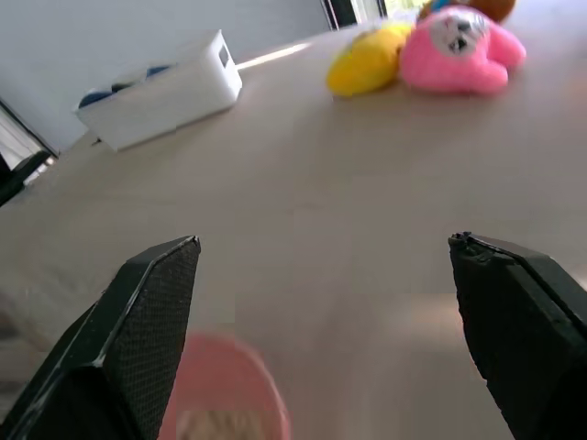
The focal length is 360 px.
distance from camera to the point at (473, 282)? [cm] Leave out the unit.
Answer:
8.4
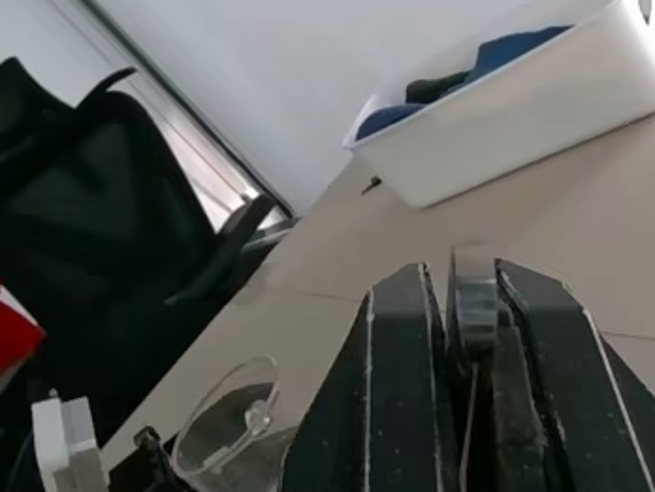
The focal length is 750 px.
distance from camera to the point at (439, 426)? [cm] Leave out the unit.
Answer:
6.5
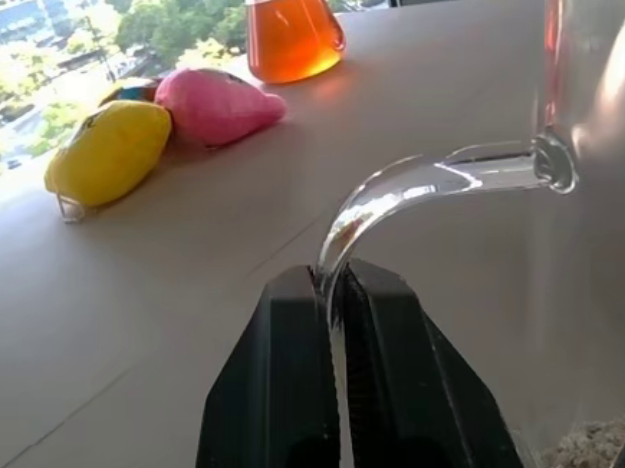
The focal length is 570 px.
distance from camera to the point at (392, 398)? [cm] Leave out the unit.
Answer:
6.5
